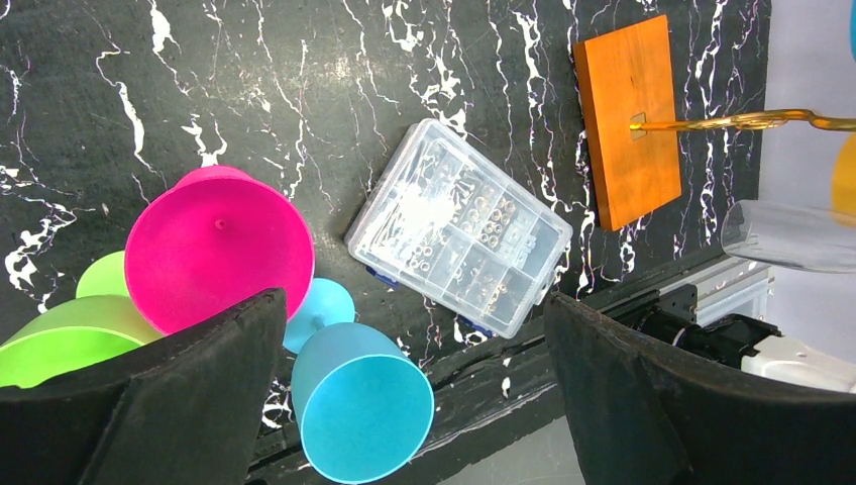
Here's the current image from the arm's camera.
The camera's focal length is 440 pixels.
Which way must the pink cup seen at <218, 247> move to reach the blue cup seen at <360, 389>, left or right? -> right
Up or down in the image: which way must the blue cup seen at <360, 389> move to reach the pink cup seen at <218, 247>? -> up
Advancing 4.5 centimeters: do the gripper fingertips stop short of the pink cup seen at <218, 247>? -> yep
